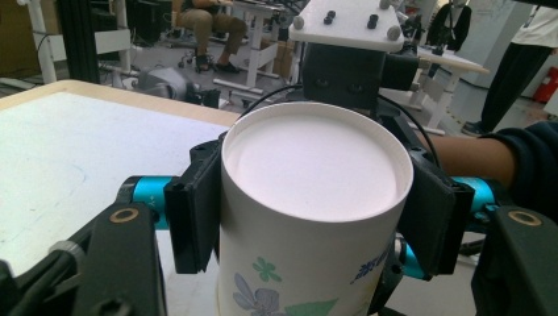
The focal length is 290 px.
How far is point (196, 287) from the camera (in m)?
0.226
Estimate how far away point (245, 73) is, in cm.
314.2
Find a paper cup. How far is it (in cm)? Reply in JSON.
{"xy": [319, 167], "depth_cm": 8.4}
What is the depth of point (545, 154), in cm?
25.3
